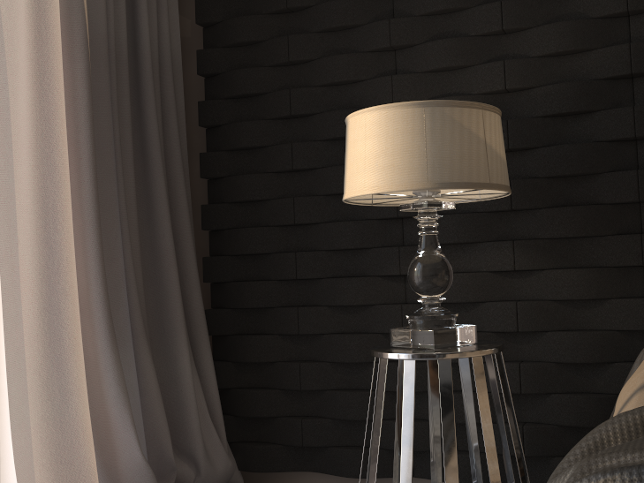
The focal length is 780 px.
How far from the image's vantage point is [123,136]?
2.70m

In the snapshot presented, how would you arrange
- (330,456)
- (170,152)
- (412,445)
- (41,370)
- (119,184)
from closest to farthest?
(412,445), (41,370), (119,184), (330,456), (170,152)

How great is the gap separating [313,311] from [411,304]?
373 millimetres

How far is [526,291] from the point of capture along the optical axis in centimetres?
250

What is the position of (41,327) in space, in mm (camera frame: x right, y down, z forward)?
(-783, 240, 2281)

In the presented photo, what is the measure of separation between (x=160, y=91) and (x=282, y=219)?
66 cm

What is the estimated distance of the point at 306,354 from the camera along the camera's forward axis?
2857mm

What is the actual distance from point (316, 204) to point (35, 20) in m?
1.07

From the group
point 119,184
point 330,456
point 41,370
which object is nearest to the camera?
point 41,370

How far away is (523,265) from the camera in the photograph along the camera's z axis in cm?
247

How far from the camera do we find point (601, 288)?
2366 mm

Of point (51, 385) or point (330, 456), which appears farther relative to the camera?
point (330, 456)

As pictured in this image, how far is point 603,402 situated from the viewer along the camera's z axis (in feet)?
7.73

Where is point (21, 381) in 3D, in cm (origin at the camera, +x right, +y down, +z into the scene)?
(-81, 38, 222)

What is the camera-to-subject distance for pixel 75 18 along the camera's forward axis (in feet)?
7.93

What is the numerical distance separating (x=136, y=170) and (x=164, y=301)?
475mm

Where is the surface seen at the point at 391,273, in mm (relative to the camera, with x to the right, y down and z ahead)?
(242, 110, 2675)

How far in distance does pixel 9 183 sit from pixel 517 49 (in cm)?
160

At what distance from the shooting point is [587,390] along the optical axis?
241 centimetres

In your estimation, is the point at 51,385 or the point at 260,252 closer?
the point at 51,385

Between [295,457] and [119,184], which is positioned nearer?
[119,184]

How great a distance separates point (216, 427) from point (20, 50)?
144cm

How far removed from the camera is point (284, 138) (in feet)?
9.54
